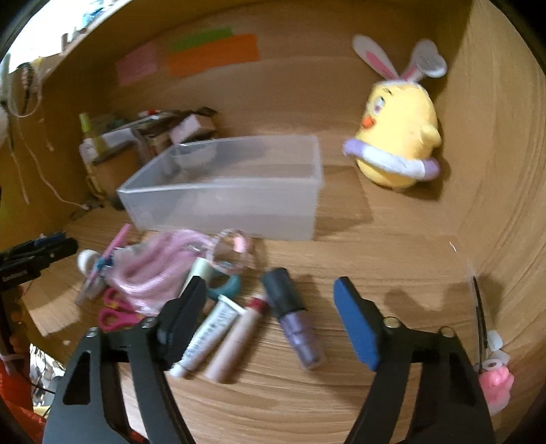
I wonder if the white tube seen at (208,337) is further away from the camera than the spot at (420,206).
No.
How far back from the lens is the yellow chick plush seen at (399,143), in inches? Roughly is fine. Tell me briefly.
The distance between the lens and the yellow chick plush seen at (399,143) is 9 in.
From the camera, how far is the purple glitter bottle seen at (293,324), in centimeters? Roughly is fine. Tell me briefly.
The purple glitter bottle seen at (293,324) sits 14 cm from the camera.
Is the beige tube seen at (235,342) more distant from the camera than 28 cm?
No.
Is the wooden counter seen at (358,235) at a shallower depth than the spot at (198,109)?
Yes.
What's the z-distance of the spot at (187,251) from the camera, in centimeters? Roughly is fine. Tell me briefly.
The z-distance from the camera to the spot at (187,251) is 21 cm.
